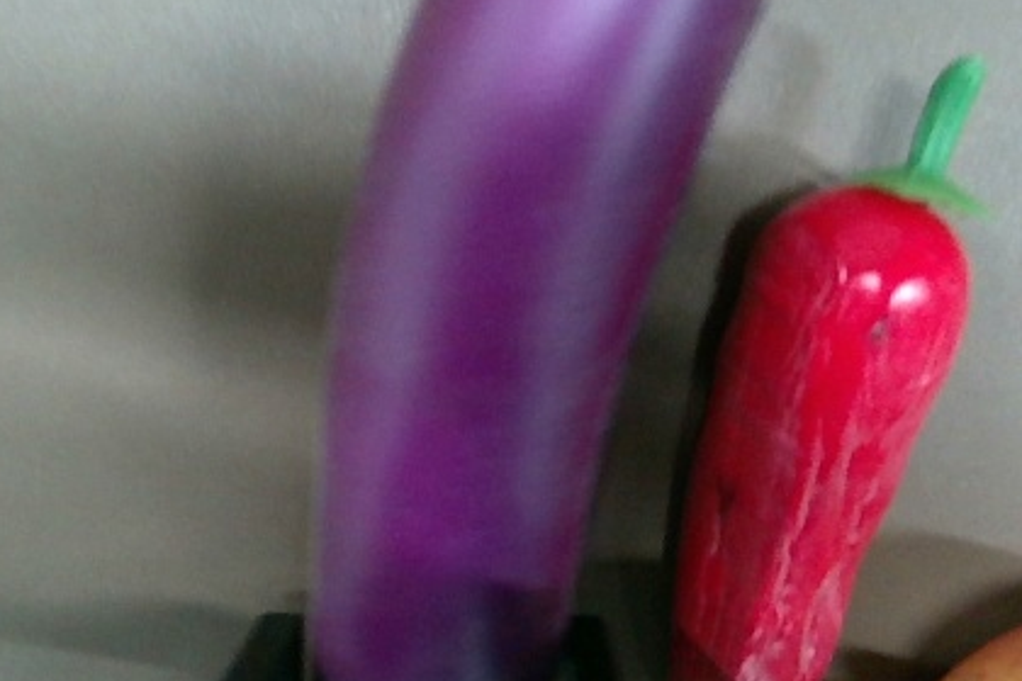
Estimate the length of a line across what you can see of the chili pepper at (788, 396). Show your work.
Real size: about 3.0 cm
Edge pixels: (716, 374), (916, 437)
Size in pixels = sqrt((916 - 716)^2 + (437 - 374)^2) = 210 px
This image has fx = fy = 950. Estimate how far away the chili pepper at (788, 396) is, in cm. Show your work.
Depth = focal length * real size / size in pixels = 950 * 3.0 / 210 = 13.6 cm
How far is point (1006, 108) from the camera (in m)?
0.149
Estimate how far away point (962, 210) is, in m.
0.148
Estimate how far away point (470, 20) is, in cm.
9.4
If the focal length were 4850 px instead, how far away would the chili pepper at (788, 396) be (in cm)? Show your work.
Depth = focal length * real size / size in pixels = 4850 * 3.0 / 210 = 69.3 cm
